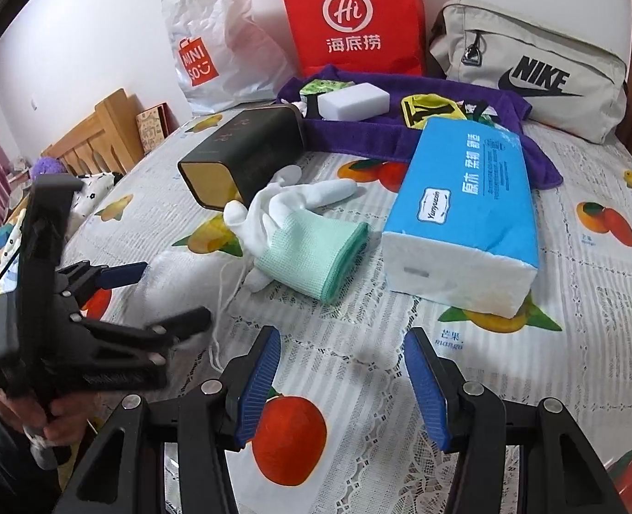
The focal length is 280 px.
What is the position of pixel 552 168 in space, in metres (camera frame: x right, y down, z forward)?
(0.240, -0.093, 0.205)

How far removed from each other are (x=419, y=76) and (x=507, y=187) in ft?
1.09

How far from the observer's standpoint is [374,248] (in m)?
0.21

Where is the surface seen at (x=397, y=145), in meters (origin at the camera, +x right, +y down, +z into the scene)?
(0.080, -0.113, 0.261)

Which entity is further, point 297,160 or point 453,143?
point 297,160

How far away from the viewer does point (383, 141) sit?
265 millimetres

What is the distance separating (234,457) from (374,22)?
555 mm

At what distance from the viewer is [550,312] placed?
139mm

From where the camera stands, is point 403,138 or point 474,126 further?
point 403,138

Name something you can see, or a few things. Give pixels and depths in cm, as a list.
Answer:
- beige Nike bag [535,72]: 24.9 cm
- blue tissue pack [466,214]: 13.3 cm
- Miniso plastic bag [208,49]: 37.5 cm
- purple towel [360,136]: 27.5 cm
- mint-green cuff [300,233]: 20.5 cm
- red paper bag [351,16]: 34.1 cm

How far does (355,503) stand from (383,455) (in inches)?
1.25

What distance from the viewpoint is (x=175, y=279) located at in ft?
0.75

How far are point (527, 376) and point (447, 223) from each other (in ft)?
0.34

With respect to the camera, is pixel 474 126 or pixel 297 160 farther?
pixel 297 160

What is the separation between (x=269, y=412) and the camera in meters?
0.14

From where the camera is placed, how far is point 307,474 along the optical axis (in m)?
0.12

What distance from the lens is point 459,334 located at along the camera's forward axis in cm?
14.9

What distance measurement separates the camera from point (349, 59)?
0.41m
